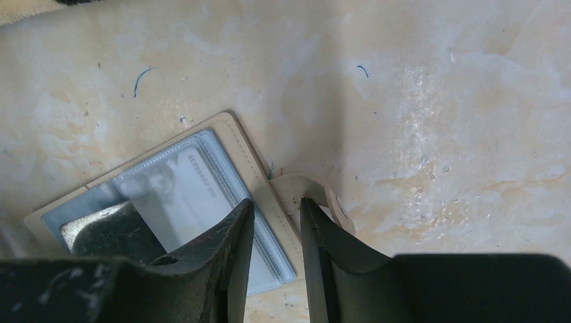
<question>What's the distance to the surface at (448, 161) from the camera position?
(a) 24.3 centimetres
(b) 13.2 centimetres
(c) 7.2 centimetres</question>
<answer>(b)</answer>
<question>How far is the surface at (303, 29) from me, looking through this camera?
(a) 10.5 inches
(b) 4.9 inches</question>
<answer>(b)</answer>
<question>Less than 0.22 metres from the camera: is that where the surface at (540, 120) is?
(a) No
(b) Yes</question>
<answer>(b)</answer>
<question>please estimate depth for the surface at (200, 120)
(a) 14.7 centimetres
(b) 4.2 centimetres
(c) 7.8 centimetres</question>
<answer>(a)</answer>
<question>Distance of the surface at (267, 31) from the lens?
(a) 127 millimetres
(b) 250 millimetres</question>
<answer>(a)</answer>
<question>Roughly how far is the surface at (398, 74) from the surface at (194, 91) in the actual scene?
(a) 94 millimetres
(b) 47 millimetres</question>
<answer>(a)</answer>
